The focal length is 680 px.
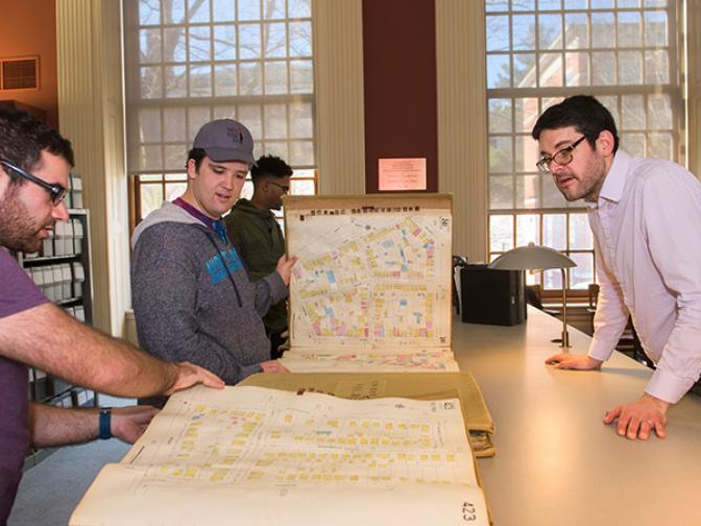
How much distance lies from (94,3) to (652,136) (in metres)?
5.26

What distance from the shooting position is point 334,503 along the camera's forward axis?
82 centimetres

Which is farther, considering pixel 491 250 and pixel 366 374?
pixel 491 250

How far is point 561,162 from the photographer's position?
1.76m

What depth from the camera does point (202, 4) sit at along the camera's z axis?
21.0 feet

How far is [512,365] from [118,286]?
504cm

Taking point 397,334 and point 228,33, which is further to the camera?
point 228,33

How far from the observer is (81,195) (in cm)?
620

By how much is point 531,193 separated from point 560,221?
0.39m

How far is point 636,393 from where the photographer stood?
5.77ft

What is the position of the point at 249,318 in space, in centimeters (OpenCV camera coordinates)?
(-30, 17, 201)

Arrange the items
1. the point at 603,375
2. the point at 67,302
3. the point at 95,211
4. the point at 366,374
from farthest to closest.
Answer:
the point at 95,211 > the point at 67,302 > the point at 603,375 > the point at 366,374

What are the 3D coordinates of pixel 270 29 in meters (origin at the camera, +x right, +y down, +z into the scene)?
(-0.75, -2.19, 6.35)

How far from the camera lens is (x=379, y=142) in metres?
6.27

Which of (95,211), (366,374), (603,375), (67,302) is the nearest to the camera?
(366,374)

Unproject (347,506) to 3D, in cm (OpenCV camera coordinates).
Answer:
(0, 29, 81)

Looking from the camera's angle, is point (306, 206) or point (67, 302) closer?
point (306, 206)

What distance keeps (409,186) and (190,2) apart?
2.71 meters

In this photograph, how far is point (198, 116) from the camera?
21.0 ft

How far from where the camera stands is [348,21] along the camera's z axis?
241 inches

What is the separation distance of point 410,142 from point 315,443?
5465 mm

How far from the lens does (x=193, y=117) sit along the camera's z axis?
6.40m

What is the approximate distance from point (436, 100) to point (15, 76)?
157 inches
